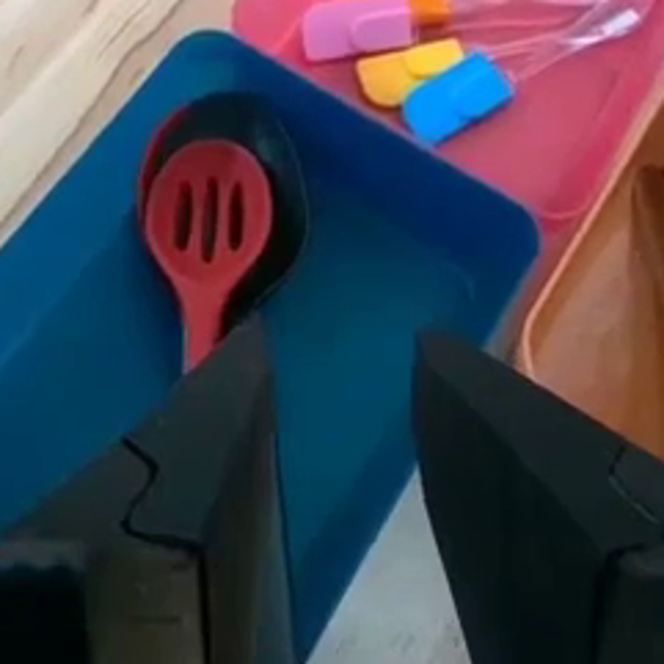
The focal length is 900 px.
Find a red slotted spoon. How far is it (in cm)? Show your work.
Position in the image: (210, 202)
Edge pixels: (143, 221), (247, 271)
Apparent span = √((247 − 143)² + (271 − 221)²) = 115 px
Real span ≈ 5.3 cm
Distance = focal length × real span ÷ apparent span = 900 × 5.3 ÷ 115 = 41.5 cm
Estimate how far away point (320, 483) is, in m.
0.39
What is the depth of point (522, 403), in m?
0.08
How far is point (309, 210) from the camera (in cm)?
44.5
